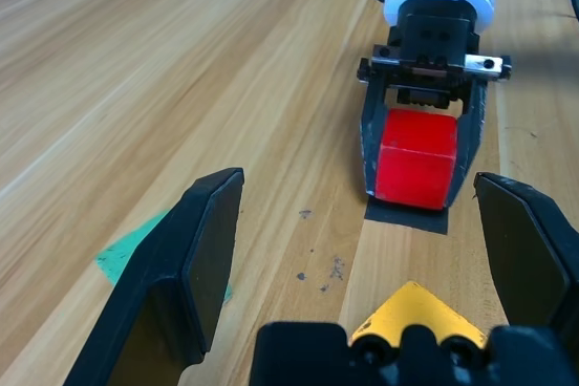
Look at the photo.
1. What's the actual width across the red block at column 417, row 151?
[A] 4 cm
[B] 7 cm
[A] 4 cm
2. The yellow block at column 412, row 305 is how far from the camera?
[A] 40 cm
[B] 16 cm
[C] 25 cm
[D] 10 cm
[B] 16 cm
